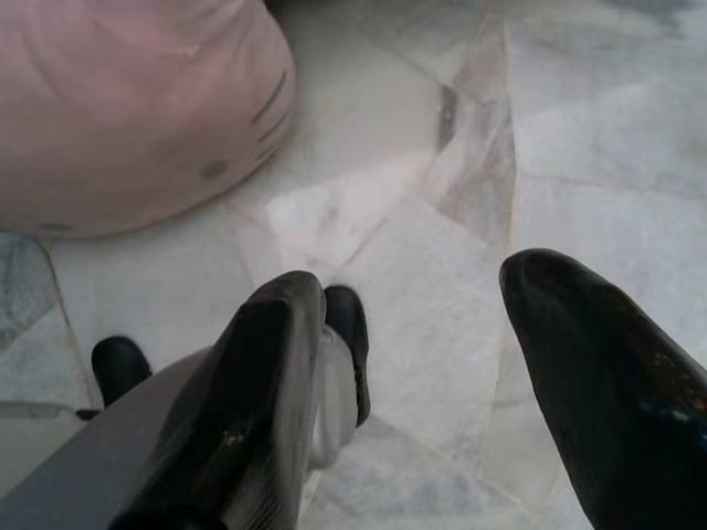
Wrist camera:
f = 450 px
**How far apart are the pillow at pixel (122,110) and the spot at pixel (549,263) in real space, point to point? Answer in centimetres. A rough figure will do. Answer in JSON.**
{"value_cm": 41}

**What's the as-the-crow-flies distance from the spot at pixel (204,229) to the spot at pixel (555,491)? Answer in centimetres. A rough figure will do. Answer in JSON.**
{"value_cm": 61}

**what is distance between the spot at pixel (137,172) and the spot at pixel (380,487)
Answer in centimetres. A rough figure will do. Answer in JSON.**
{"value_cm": 51}

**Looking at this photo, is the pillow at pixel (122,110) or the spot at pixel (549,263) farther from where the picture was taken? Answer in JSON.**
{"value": "pillow at pixel (122,110)"}

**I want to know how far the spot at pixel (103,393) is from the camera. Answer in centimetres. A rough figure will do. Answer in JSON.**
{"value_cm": 61}

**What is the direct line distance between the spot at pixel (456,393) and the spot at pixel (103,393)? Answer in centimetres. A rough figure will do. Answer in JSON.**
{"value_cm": 49}

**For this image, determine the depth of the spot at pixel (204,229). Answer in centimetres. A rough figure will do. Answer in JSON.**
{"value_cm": 64}

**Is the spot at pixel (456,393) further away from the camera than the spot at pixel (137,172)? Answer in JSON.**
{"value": true}

